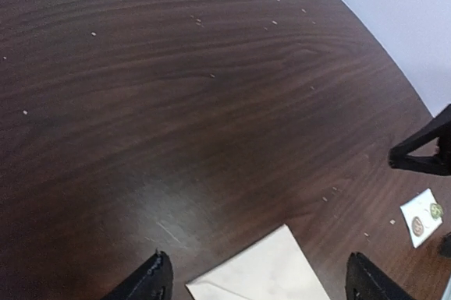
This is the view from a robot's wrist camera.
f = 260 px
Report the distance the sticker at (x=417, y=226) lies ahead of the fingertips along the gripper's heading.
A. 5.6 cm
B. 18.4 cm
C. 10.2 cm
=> B
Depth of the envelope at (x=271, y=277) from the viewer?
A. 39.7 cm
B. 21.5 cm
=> B
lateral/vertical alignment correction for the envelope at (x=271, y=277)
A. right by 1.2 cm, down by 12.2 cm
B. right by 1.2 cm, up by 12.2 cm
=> A
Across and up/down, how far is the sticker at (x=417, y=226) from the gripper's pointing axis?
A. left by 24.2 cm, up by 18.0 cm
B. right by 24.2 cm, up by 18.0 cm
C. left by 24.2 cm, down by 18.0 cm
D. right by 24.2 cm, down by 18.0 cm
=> D
